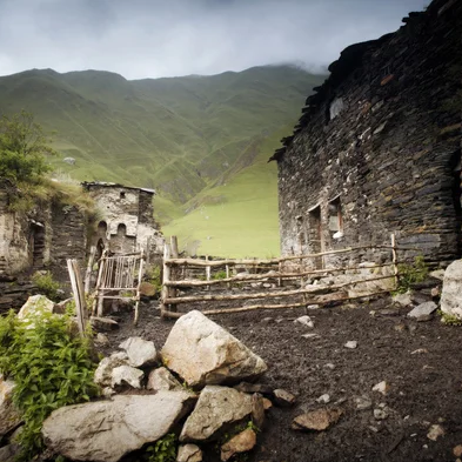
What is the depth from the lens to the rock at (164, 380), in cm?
293.1
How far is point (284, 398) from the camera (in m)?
2.85
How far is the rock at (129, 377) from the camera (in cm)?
291.0
